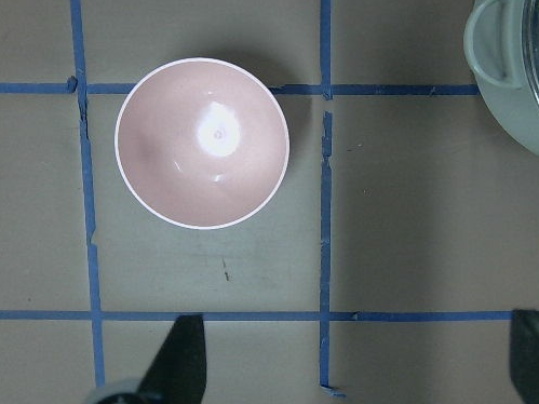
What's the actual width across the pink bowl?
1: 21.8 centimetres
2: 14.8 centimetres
2

